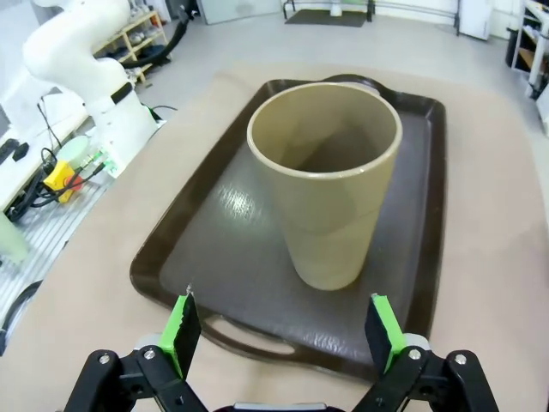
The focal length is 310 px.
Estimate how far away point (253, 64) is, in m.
0.600
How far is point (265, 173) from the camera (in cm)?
16.3
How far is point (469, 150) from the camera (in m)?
0.364
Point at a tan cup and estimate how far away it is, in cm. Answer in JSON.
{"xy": [324, 139], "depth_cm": 22.5}
